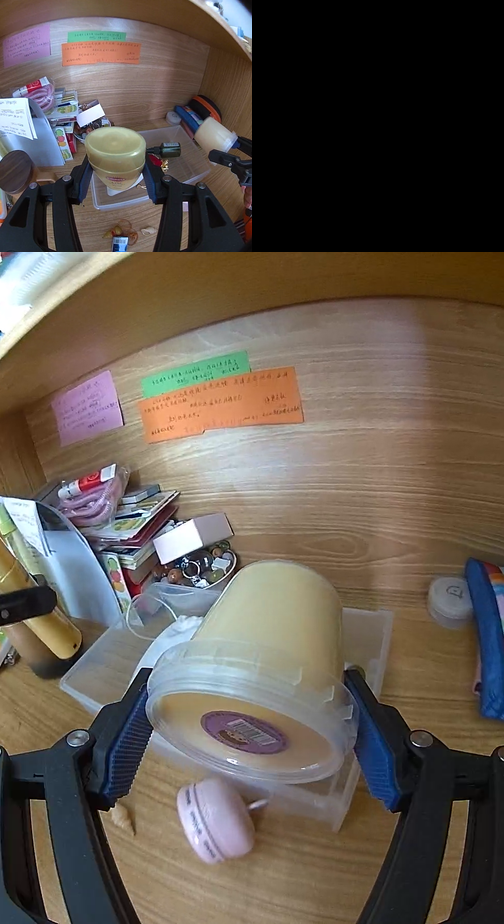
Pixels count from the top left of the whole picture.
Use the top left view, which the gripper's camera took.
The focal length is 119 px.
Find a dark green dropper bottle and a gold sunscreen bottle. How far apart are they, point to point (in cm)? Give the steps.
Dark green dropper bottle: at (169, 149), depth ≈ 28.5 cm
Gold sunscreen bottle: at (115, 147), depth ≈ 9.0 cm
Difference in the image plane ≈ 14.4 cm
Depth difference = 28.5 − 9.0 = 19.5 cm
Straight-line distance = √(difference in the image plane² + depth difference²) = √(14.4² + 19.5²) = 24.2 cm
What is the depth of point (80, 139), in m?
0.30
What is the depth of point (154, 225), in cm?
17.5
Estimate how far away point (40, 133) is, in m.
0.21
